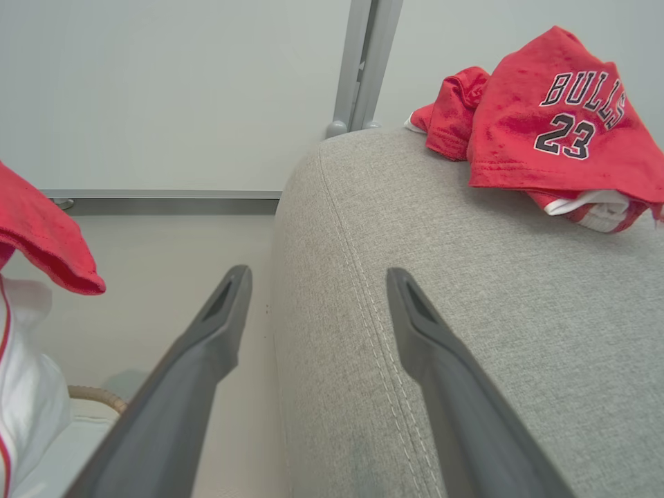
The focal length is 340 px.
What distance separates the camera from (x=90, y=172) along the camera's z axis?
0.603m

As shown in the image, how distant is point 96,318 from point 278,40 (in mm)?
536

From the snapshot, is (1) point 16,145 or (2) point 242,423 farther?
(1) point 16,145

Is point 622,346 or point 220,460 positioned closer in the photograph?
point 622,346

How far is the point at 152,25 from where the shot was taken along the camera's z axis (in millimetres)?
474

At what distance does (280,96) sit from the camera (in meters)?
0.588

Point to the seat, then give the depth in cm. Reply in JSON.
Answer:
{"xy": [520, 312], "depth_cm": 20.1}

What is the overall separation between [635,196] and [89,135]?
2.367 ft

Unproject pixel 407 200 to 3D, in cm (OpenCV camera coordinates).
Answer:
(6.0, -3.8, 27.6)

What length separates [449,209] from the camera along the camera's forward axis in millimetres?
266

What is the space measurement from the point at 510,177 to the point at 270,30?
455 mm

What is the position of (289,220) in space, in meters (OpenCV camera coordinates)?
(-0.044, -0.029, 0.346)

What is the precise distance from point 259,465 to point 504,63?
1.641 ft

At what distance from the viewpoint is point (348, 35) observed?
546 millimetres

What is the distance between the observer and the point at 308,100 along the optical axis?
1.973 ft

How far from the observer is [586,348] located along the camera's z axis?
185 mm

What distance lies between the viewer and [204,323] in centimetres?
8.3

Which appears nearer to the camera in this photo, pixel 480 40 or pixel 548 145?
pixel 548 145
